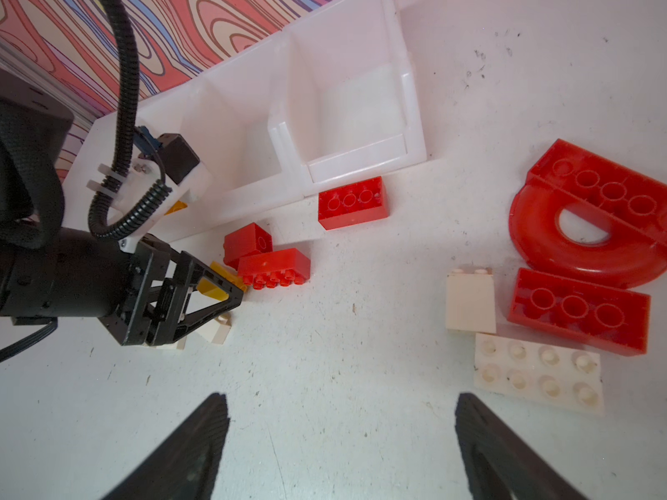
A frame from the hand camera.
**In the picture, does the path from the white bricks at pixel 537,376 to the red arch at pixel 603,233 go down or up?**
up

**With the containers at pixel 414,109 as the goal, is the required motion of the white bricks at pixel 537,376 to the left or to the right in the image?**
left

**Please say whether the red arch at pixel 603,233 appears left or right of the containers at pixel 414,109 in the photo.**
right

**Relative to where the red arch at pixel 603,233 is in the frame, is the containers at pixel 414,109 up or down?**
up

